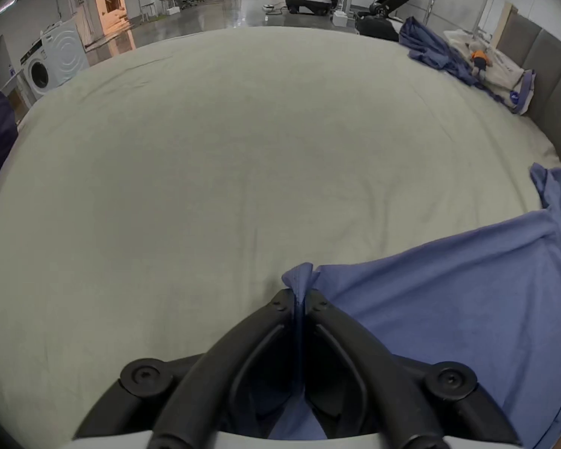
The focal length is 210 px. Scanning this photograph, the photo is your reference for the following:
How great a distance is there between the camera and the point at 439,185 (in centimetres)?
17.7

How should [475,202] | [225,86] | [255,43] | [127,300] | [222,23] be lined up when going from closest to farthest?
[127,300], [475,202], [225,86], [255,43], [222,23]

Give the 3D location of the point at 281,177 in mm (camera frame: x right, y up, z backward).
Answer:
(0, 40, -179)

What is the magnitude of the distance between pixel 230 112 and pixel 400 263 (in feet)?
0.761

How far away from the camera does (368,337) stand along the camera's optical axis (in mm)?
66

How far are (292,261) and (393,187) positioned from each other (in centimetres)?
11.4

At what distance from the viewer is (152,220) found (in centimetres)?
16.0

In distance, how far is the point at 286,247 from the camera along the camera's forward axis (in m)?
0.151

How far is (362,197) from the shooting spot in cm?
16.9

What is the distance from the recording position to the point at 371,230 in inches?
6.15

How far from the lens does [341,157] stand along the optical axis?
189mm

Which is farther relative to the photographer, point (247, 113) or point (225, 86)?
point (225, 86)

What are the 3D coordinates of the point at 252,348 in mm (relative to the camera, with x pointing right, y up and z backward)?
(-10, -43, -67)

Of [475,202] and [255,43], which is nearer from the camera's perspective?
[475,202]

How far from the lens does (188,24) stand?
7.732 feet

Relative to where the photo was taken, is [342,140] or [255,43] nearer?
[342,140]

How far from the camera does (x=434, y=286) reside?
132mm

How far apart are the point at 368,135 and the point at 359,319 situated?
7.24 inches

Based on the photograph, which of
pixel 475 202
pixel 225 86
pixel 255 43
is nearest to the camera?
pixel 475 202

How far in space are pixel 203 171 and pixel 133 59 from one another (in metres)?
0.529

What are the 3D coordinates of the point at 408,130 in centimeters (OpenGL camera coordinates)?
(15.8, 11.3, -21.4)

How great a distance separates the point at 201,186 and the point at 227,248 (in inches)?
2.41

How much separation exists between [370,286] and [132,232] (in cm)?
18.8
